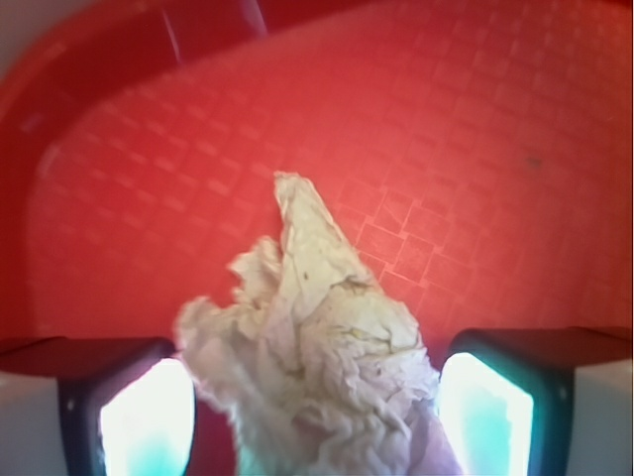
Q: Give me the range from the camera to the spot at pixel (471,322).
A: 7.6 cm
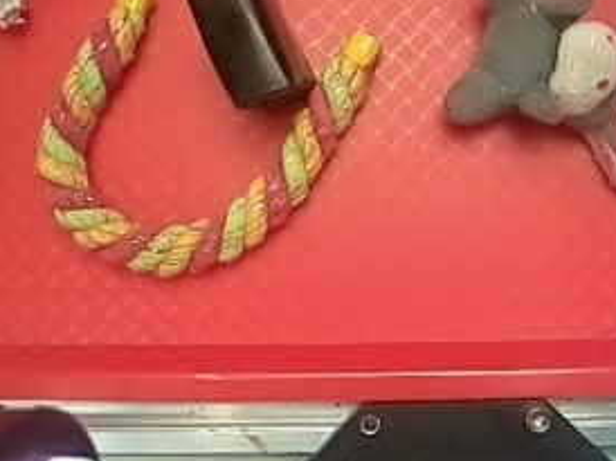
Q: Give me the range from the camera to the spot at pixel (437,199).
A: 28.4 cm
